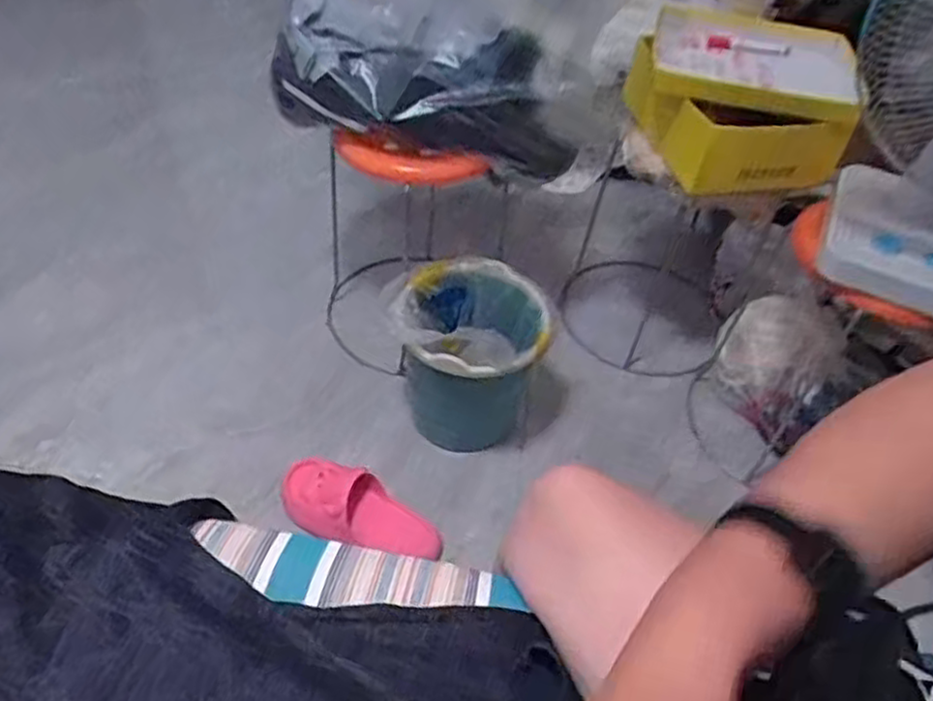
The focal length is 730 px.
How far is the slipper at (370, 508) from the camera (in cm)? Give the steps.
Edge pixels: (280, 496), (440, 534)
Physical size across the view ≈ 25.4 cm
Size in the image = √((440 - 280)² + (534 - 496)²) = 164 px
Distance from the camera = focal length · physical size / size in the image = 730 · 25.4 / 164 = 113.1 cm
